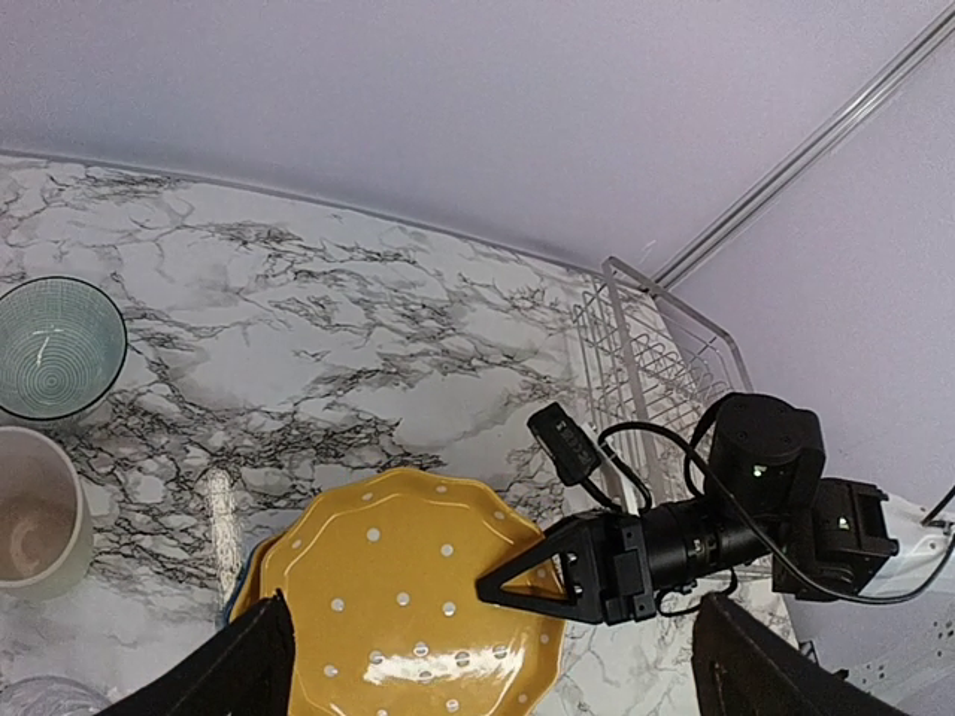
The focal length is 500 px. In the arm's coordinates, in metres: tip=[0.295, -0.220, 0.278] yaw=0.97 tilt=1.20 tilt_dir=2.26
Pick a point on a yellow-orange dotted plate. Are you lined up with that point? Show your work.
Yellow-orange dotted plate: pixel (376, 570)
Going straight down, the gripper lands at: (258, 666)
Offset right in the image: about 0.053 m
Offset up in the image: about 0.068 m
Image right, in the arm's axes = (cos(yaw), sin(yaw)) = (cos(0.97), sin(0.97)) = (0.565, 0.825)
Image up, in the arm's axes = (-sin(yaw), cos(yaw)) = (-0.825, 0.565)
Move = offset right * image right + offset up * image up = 0.053 * (0.565, 0.825) + 0.068 * (-0.825, 0.565) = (-0.026, 0.082) m
Goal = tip + move = (0.295, -0.220) + (-0.026, 0.082) = (0.269, -0.138) m
Distance to move = sqrt((-0.026)^2 + 0.082^2) = 0.086 m
Lined up (within 0.02 m)? 0.086 >= 0.02, so no
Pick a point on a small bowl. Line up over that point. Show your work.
Small bowl: pixel (61, 327)
Going straight down, the gripper lands at: (258, 666)
Offset right in the image: about -0.210 m
Offset up in the image: about 0.187 m
Image right, in the arm's axes = (cos(yaw), sin(yaw)) = (cos(0.97), sin(0.97)) = (0.565, 0.825)
Image up, in the arm's axes = (-sin(yaw), cos(yaw)) = (-0.825, 0.565)
Move = offset right * image right + offset up * image up = -0.210 * (0.565, 0.825) + 0.187 * (-0.825, 0.565) = (-0.273, -0.068) m
Goal = tip + move = (0.295, -0.220) + (-0.273, -0.068) = (0.022, -0.288) m
Distance to move = sqrt((-0.273)^2 + (-0.068)^2) = 0.281 m
Lined up to begin with (within 0.02 m)? 0.281 >= 0.02, so no
